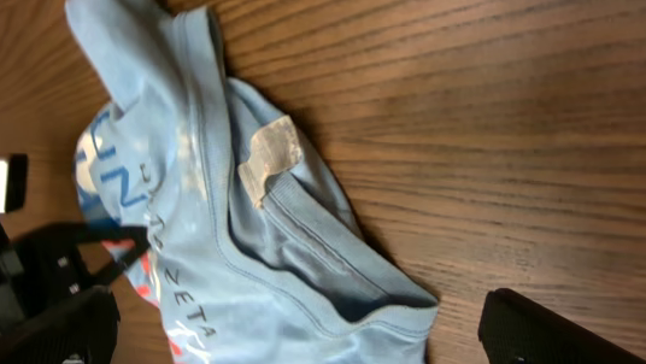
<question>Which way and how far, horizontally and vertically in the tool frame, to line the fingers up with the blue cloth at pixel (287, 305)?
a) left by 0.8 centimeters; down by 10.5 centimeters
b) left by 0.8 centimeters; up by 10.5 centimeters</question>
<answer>a</answer>
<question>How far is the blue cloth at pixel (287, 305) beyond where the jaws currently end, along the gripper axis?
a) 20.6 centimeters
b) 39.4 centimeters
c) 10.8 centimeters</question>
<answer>c</answer>
